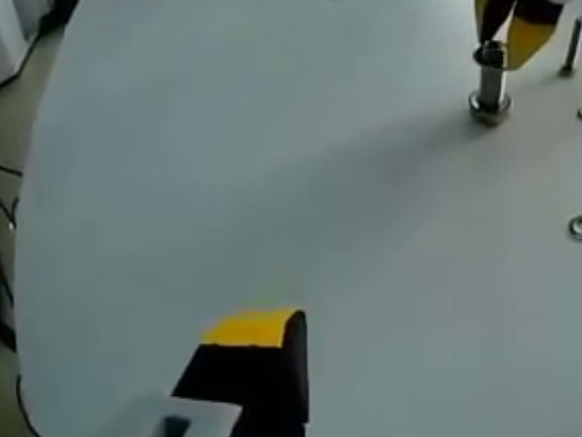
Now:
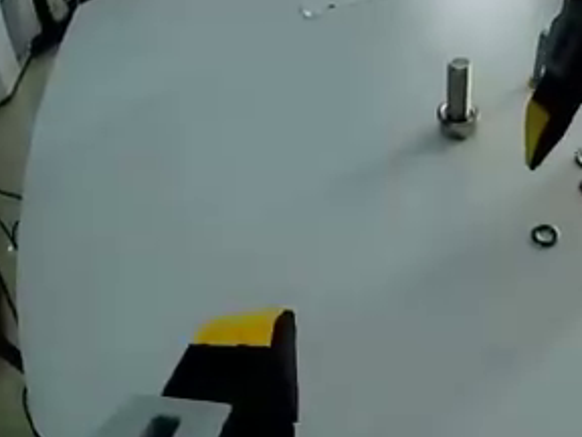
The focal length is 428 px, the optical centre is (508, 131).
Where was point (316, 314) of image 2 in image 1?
[331, 303]
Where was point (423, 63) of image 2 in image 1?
[448, 48]
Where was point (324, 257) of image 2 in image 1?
[345, 248]
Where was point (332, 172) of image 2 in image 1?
[354, 158]
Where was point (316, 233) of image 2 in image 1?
[336, 222]
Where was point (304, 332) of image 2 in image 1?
[313, 332]
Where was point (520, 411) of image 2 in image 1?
[555, 416]
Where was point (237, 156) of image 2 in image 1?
[251, 138]
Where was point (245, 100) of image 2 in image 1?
[260, 79]
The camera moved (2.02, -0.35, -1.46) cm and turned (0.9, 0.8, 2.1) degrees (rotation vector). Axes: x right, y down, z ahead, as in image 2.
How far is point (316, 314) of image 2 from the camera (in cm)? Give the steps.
In image 1: (331, 303)
Lens distortion: too large to triangulate
Depth: about 22.5 cm
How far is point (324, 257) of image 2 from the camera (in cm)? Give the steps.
In image 1: (345, 248)
Lens distortion: too large to triangulate
Depth: about 25.8 cm
